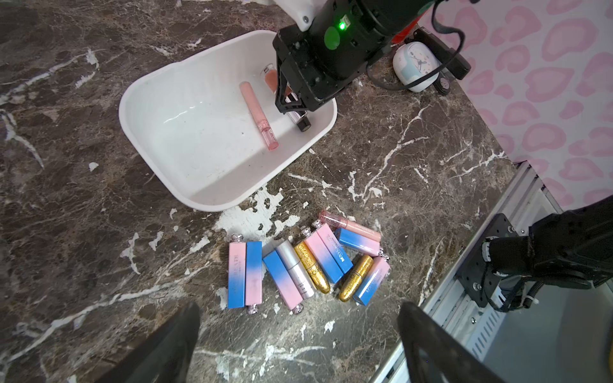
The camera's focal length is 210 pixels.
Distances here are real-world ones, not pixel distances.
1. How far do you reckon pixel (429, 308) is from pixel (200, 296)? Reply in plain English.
Estimated: 353 millimetres.
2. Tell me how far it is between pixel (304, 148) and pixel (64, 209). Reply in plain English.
Around 275 millimetres.
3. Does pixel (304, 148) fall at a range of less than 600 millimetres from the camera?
yes
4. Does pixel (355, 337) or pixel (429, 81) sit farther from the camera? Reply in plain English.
Pixel (429, 81).
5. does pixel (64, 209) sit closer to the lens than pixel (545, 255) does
yes
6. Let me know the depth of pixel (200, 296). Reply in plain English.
The camera is 255 millimetres from pixel (200, 296).
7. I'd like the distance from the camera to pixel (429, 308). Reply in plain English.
I'd say 354 millimetres.
